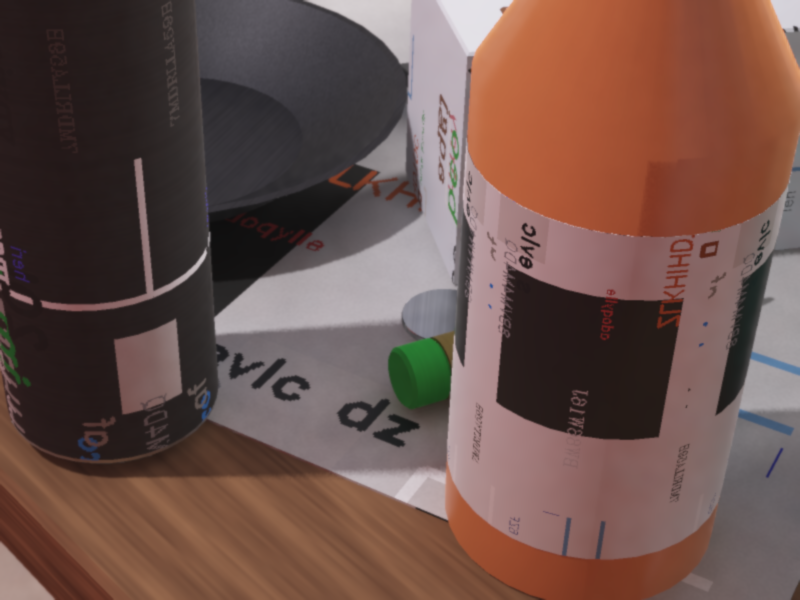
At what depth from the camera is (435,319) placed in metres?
0.40

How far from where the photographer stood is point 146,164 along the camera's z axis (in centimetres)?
30.4

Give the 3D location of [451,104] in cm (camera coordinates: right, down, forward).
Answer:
(1.4, -5.4, 39.5)

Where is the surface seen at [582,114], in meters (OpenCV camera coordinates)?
(0.032, -0.033, 0.253)

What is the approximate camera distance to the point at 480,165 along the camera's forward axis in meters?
0.28

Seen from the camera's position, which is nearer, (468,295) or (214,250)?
(468,295)

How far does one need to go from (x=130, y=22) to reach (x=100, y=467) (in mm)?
119

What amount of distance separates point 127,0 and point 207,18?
23.9 cm

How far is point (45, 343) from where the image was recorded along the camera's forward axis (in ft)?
1.07

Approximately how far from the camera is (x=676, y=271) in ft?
0.87

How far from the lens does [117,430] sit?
34.1 cm

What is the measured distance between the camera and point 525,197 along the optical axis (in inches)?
10.50

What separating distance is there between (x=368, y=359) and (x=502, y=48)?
0.455 feet

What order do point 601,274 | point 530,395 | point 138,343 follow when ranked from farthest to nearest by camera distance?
point 138,343 > point 530,395 > point 601,274

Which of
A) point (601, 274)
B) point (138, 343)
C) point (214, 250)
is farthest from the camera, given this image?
point (214, 250)

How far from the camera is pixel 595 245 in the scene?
26.4cm

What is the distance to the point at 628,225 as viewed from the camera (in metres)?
0.26

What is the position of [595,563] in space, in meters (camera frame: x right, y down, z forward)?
(0.042, 0.057, 0.312)

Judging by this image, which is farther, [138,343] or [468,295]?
[138,343]

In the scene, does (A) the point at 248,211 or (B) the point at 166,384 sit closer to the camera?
(B) the point at 166,384

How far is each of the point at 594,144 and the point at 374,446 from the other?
13.1cm

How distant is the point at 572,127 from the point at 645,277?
0.03 metres

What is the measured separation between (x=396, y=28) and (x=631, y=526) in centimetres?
29.5
